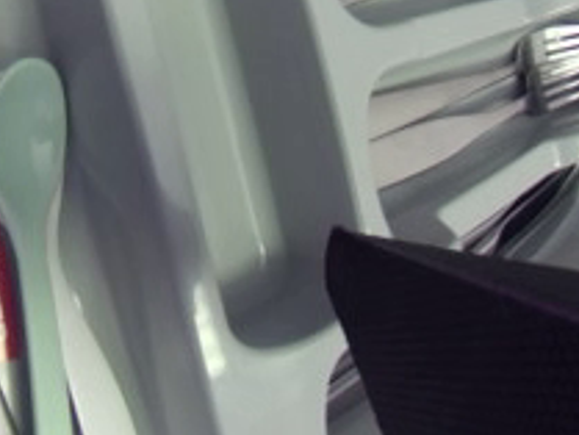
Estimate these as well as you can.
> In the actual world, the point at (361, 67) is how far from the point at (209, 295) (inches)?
3 inches
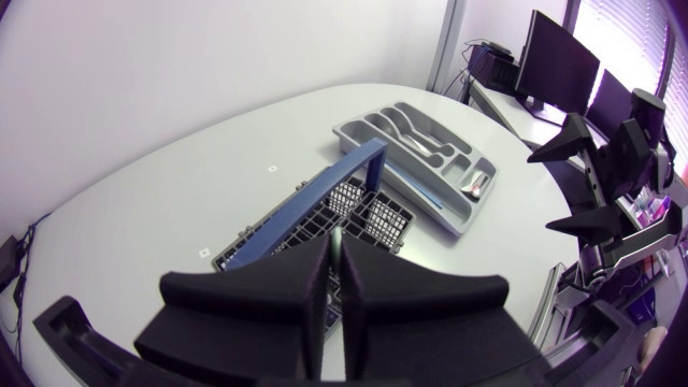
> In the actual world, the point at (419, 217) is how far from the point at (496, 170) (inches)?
11 inches
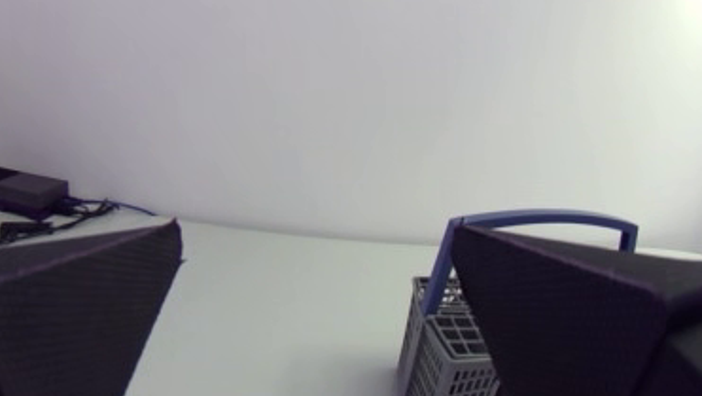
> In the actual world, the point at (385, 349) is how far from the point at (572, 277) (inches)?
19 inches
